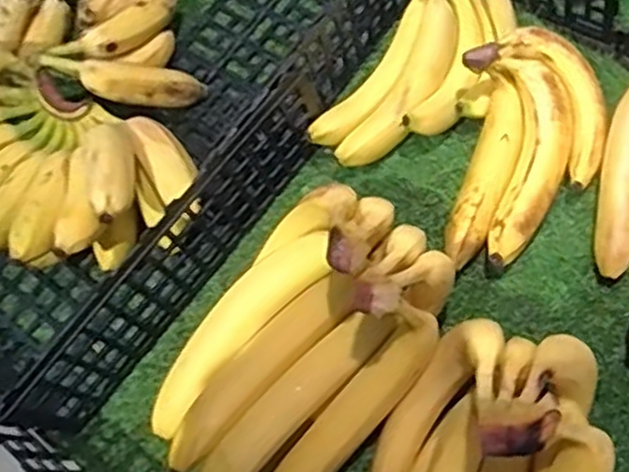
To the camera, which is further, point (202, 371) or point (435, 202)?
point (435, 202)

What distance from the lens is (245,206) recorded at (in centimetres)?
66.2

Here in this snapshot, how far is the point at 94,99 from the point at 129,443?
0.311 metres

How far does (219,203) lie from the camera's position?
629mm

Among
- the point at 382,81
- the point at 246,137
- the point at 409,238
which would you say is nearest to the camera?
the point at 409,238

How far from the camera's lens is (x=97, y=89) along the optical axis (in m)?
0.676

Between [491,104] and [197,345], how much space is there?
33.2 cm

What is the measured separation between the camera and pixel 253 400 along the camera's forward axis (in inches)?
21.95

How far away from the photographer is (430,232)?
0.655 m

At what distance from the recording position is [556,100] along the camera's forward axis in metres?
0.609

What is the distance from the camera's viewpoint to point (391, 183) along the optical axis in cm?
68.0

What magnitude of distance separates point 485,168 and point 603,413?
23.3cm

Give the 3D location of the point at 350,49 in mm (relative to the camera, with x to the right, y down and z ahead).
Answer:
(37, -185, 695)

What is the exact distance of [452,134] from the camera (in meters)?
0.677

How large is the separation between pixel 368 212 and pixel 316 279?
0.075 m

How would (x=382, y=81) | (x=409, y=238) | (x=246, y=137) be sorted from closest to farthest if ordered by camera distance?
(x=409, y=238) → (x=246, y=137) → (x=382, y=81)

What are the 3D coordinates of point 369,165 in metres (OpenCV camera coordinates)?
(0.055, -0.069, 0.685)

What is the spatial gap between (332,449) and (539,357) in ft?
0.596

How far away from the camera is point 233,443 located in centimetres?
54.2

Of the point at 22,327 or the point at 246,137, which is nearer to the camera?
the point at 246,137

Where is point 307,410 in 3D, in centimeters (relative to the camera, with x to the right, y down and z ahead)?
(-0.3, 13.5, 55.2)

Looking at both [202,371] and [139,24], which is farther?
[139,24]
